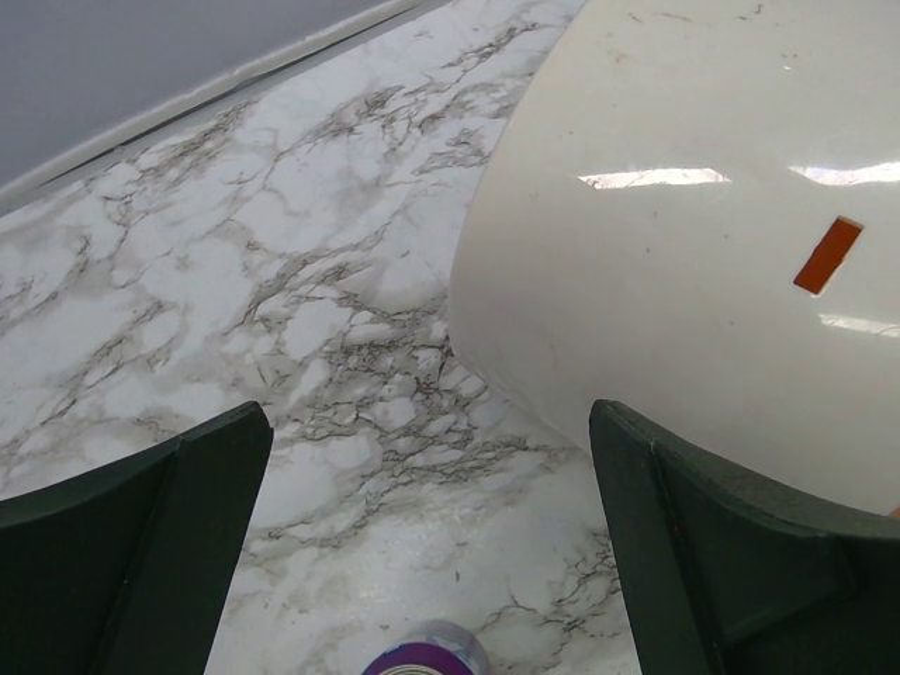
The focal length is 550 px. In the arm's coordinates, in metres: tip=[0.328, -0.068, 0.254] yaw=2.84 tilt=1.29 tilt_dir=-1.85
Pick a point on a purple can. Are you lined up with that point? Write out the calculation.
Purple can: at (439, 647)
Where the gripper would land if lowered vertically: (474, 515)
Error right in the picture ~ -0.014 m
Error up in the picture ~ -0.070 m
Picture right, in the arm's axes = (cos(yaw), sin(yaw)) = (cos(2.84), sin(2.84)) = (-0.955, 0.297)
Picture up, in the arm's axes = (-sin(yaw), cos(yaw)) = (-0.297, -0.955)
Move = error right * picture right + error up * picture up = -0.014 * (-0.955, 0.297) + (-0.070) * (-0.297, -0.955) = (0.034, 0.063) m
Goal = tip + move = (0.328, -0.068) + (0.034, 0.063) = (0.362, -0.005) m
Length of the move = sqrt(0.034**2 + 0.063**2) = 0.072 m
Lined up (within 0.02 m)? 0.072 >= 0.02, so no
